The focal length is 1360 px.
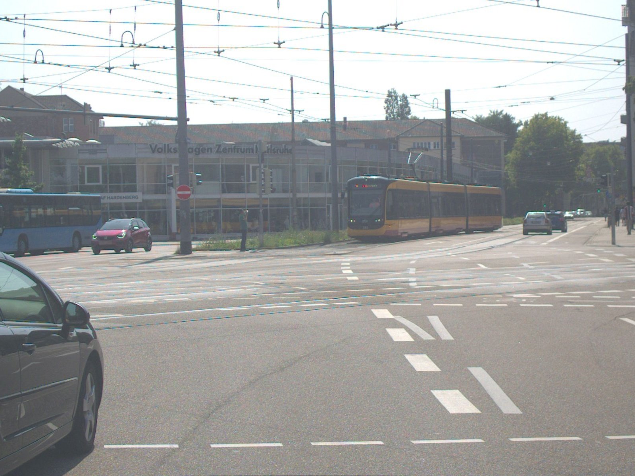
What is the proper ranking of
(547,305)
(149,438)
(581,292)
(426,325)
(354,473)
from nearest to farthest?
(354,473) < (149,438) < (426,325) < (547,305) < (581,292)

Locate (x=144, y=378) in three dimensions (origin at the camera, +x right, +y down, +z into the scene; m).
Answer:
(-1.67, 1.35, 13.15)

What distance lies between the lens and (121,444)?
9.38 metres

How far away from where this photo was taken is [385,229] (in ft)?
227

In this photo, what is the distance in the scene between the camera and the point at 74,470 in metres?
8.37

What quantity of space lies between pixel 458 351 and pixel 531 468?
279 inches

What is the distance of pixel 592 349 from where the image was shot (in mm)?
16011

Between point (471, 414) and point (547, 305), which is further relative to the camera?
point (547, 305)

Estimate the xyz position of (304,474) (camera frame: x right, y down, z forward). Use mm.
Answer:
(-83, 1439, 8342)

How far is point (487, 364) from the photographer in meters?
14.4

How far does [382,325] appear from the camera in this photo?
18.6m

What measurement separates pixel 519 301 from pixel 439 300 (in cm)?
134

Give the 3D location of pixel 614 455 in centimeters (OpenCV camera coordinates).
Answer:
(199, 144, 912)

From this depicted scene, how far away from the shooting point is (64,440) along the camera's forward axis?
8.39 metres

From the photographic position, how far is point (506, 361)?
48.6 feet

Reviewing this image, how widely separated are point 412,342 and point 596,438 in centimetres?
677

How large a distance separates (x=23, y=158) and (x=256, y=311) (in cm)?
6079

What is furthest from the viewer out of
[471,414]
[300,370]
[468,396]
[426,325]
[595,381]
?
[426,325]

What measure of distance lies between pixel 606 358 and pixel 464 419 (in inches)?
192

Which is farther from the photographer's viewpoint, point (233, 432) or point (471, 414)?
point (471, 414)

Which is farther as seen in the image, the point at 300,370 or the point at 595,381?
the point at 300,370

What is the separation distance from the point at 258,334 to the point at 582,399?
6.58 m

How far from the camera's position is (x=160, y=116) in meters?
53.8
